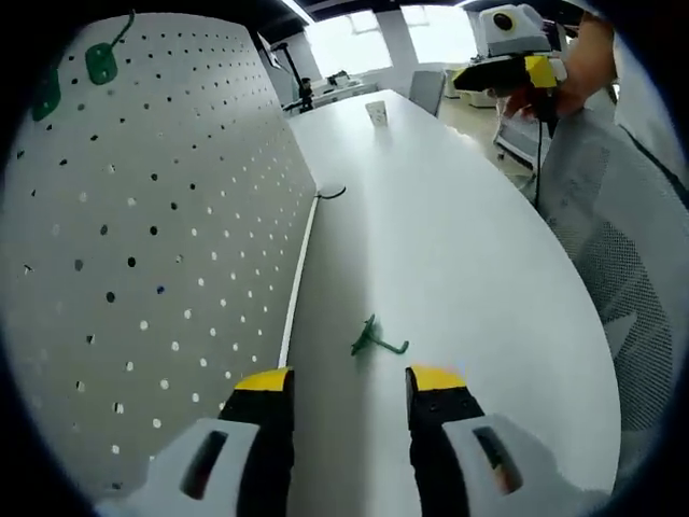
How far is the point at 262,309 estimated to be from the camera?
202mm

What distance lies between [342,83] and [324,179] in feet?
12.073

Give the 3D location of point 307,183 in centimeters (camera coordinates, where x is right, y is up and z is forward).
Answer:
(-7.3, 14.2, 38.8)

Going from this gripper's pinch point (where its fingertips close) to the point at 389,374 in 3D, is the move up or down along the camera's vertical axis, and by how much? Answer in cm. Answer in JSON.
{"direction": "down", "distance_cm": 4.7}

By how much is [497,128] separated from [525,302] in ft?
4.947

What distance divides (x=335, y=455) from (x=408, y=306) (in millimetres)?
159

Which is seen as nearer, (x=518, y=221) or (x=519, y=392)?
(x=519, y=392)

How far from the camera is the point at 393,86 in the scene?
3.995 meters

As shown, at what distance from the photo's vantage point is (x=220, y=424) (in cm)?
4.9

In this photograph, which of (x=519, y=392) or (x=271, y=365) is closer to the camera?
(x=519, y=392)

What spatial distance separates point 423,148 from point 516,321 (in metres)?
0.429

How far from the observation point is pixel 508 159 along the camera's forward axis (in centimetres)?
165.1

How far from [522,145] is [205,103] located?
4.729 feet

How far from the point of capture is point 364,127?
0.691m

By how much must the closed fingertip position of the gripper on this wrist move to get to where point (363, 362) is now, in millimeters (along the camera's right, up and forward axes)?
(17, -41, 71)

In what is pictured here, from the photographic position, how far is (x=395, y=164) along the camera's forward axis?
1.416 feet

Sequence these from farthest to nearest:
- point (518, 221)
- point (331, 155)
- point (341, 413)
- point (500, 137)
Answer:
point (500, 137) > point (331, 155) > point (518, 221) > point (341, 413)

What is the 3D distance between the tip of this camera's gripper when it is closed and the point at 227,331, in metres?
0.094

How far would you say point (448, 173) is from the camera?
35.7 cm

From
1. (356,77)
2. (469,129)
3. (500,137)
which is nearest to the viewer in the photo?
(500,137)

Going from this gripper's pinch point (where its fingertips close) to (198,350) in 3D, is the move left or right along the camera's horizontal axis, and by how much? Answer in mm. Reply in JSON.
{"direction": "left", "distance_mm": 96}

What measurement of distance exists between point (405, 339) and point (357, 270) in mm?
104

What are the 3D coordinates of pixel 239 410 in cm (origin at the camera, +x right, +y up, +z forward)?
(-3.9, -5.3, 6.2)

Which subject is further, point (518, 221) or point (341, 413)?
point (518, 221)

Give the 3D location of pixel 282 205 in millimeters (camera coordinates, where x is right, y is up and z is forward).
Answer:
(-85, 75, 281)

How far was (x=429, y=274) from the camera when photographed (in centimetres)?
23.8

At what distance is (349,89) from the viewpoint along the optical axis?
2.657 metres
